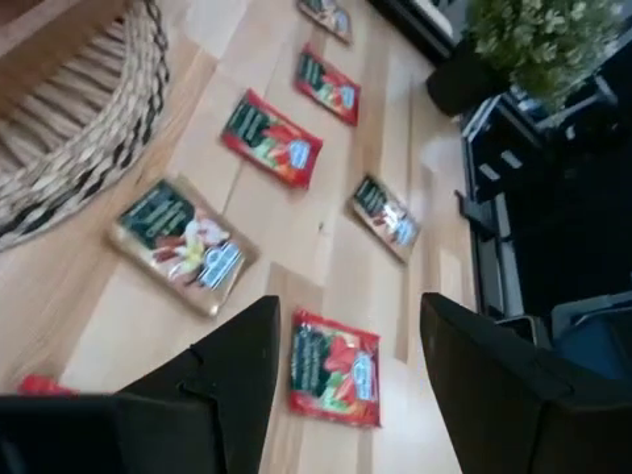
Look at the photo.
how far away is the point at (78, 58) from the camera in this shot
[A] 1.107 metres
[B] 0.532 metres
[C] 0.255 metres
[D] 2.305 metres
-> [C]
From this vantage point, how far off is the point at (436, 314)?
[A] 0.047 metres
[B] 0.093 metres
[C] 0.024 metres
-> [B]
For the log: distance between the point at (436, 314) and the red sachet @ (333, 369)?
[A] 0.199 metres
[B] 0.097 metres
-> [A]
How far does the camera sit from the red sachet @ (333, 369)?
[A] 0.968 metres
[B] 0.279 metres
[C] 1.801 metres
[D] 0.520 metres
-> [B]
Please report the distance between the lens and the point at (295, 303).
[A] 0.286 metres
[B] 0.497 metres
-> [A]
hey which is further back, the point at (418, 202) or the point at (49, 327)
[A] the point at (49, 327)
[B] the point at (418, 202)
-> [B]
what depth is the point at (486, 187) at
[A] 2.705 metres
[B] 1.798 metres
[C] 0.795 metres
[D] 1.195 metres
-> [C]
The point at (53, 382) — depth?
[A] 0.099 metres
[B] 0.053 metres
[C] 0.184 metres
-> [C]
